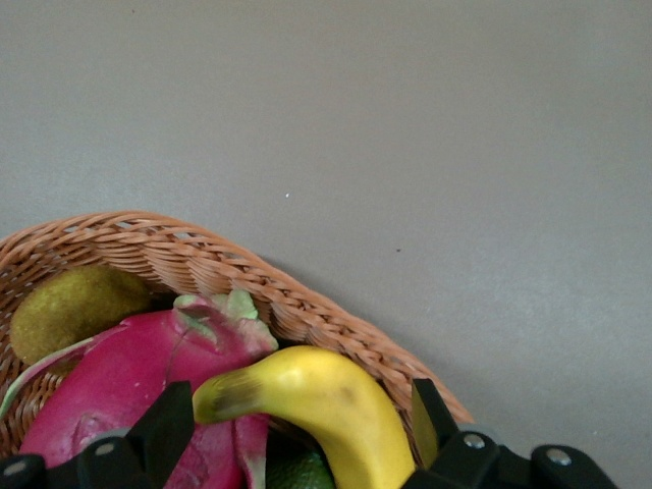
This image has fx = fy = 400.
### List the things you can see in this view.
Wicker basket, dragon fruit, banana, other green fruit, black gripper

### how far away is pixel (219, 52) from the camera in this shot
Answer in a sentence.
Measured from the camera, pixel (219, 52) is 292 mm away.

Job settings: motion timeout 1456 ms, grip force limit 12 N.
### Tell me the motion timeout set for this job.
The motion timeout is 1456 ms.

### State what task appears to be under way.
The gripper seems to be picking up or placing a banana at a basket of fruit.

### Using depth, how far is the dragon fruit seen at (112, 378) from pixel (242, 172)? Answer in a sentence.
As the crow flies, the dragon fruit seen at (112, 378) to pixel (242, 172) is 160 mm.

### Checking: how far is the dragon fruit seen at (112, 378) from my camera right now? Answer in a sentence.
Relative to the camera, the dragon fruit seen at (112, 378) sits at a depth of 163 mm.

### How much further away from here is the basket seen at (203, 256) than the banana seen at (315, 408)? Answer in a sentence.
Along the viewing axis, the basket seen at (203, 256) lies beyond the banana seen at (315, 408) by 31 mm.

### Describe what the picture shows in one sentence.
A black gripper is at a woven basket holding a pink dragon fruit, a yellow banana and other greenish fruit, on a plain grey surface.

